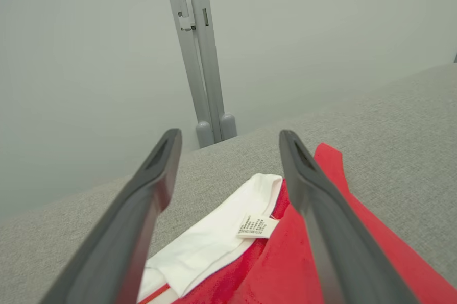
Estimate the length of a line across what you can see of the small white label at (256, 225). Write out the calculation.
Real size ≈ 2.8 cm
Opposite edges: (240, 225), (275, 226)
Apparent size = sqrt((275 - 240)^2 + (226 - 225)^2) = 35 px
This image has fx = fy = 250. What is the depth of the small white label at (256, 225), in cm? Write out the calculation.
Distance = focal length * real size / apparent size = 250 * 2.8 / 35 = 20.0 cm
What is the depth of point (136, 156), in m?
0.627
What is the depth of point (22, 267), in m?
0.215
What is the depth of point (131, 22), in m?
0.485
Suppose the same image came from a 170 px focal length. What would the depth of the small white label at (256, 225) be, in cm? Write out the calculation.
Distance = focal length * real size / apparent size = 170 * 2.8 / 35 = 13.6 cm
